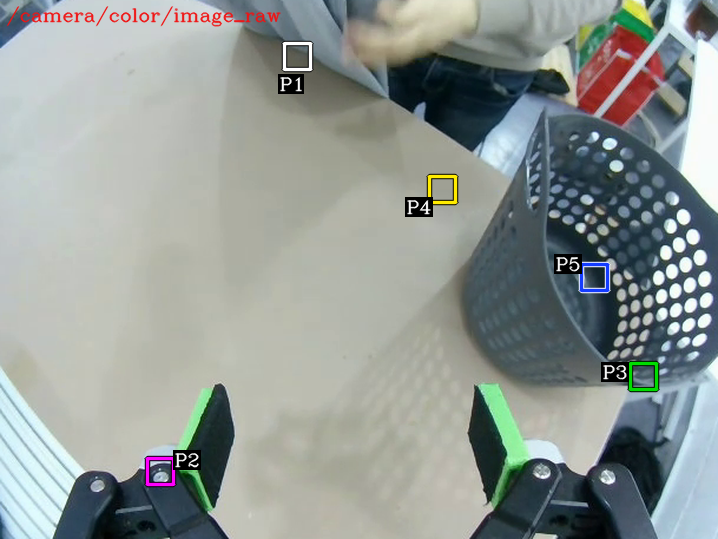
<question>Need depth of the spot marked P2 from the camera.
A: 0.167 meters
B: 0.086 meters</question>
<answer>B</answer>
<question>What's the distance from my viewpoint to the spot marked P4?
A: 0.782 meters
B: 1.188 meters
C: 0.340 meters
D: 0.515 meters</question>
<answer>D</answer>
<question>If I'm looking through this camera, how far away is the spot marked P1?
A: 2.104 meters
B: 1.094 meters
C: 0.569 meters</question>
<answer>C</answer>
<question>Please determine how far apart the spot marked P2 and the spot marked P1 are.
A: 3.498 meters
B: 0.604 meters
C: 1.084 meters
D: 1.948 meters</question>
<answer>B</answer>
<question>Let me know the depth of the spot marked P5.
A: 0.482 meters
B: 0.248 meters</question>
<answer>A</answer>
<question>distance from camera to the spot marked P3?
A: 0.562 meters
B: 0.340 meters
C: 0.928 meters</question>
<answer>B</answer>
